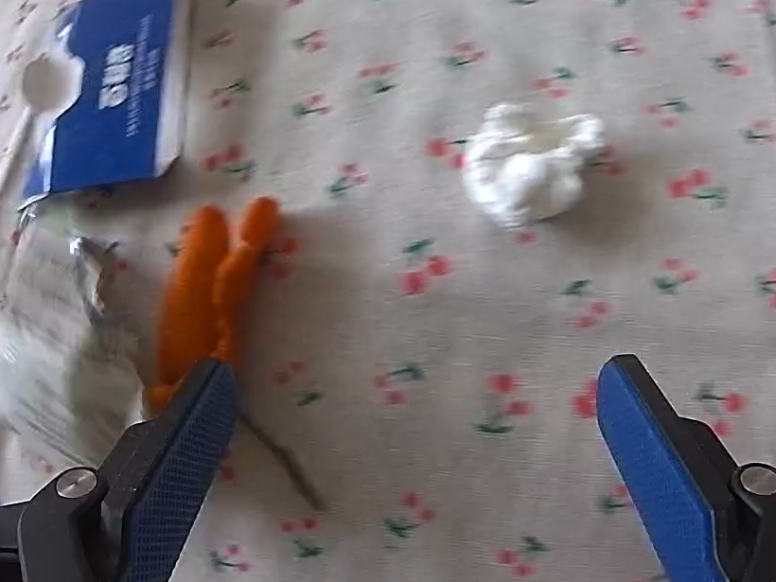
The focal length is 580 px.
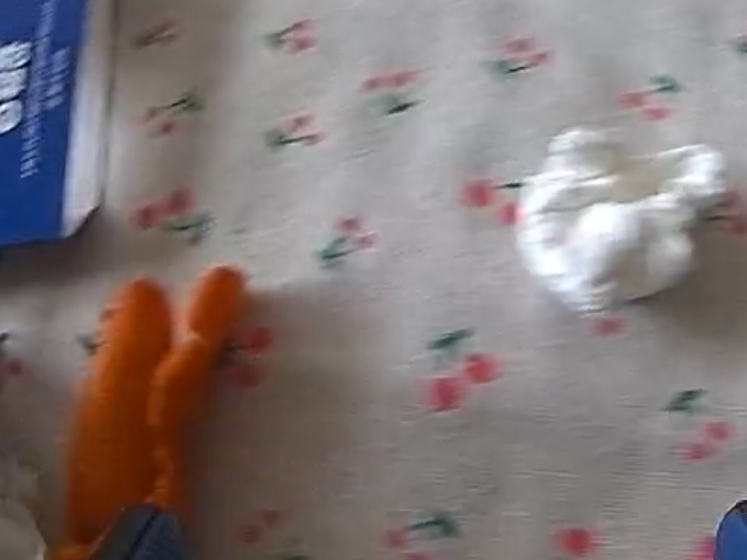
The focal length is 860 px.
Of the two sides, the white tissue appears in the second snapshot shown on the right.
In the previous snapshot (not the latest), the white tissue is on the right.
